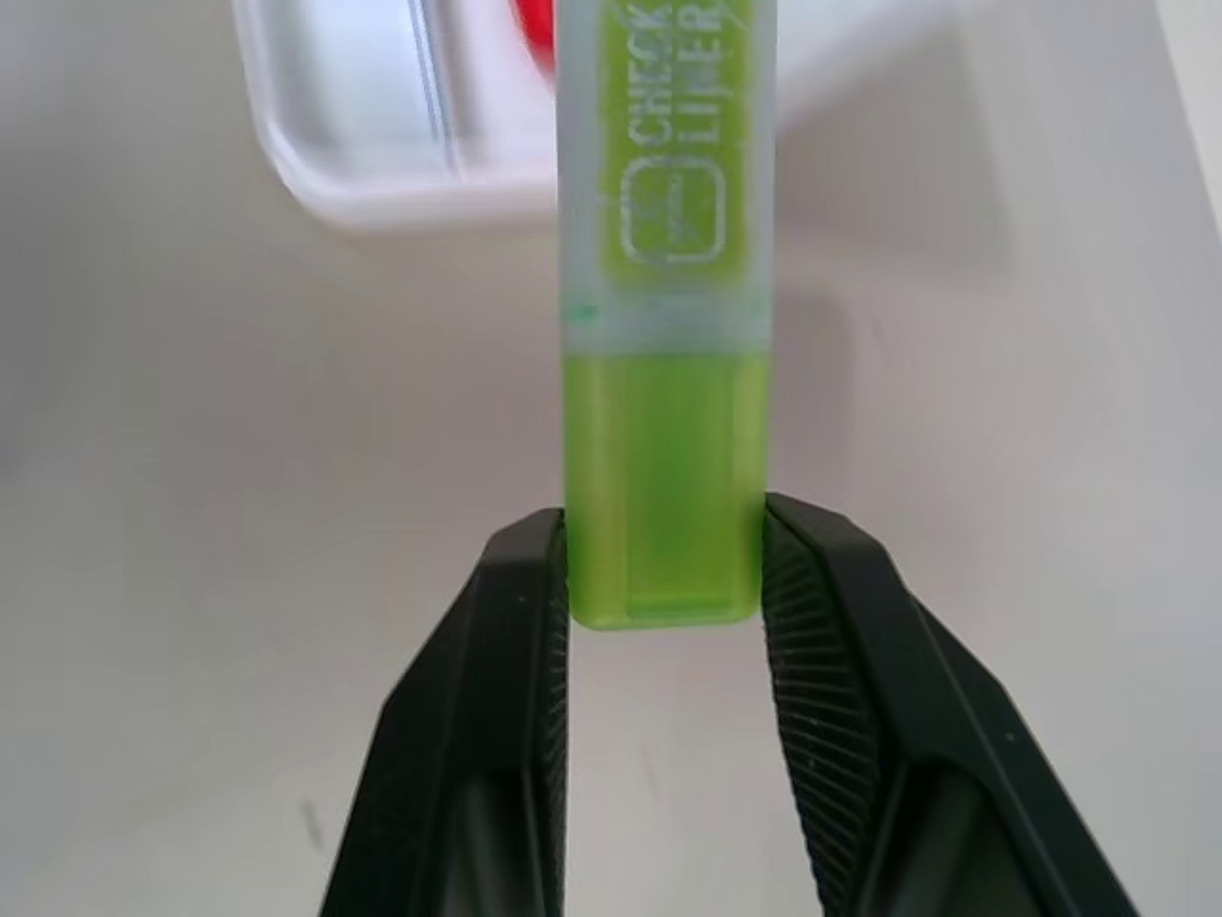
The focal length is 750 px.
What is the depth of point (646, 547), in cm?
9.0
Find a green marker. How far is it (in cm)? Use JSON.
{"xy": [663, 86], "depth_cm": 8.3}
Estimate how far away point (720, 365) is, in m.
0.088
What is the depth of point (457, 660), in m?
0.066
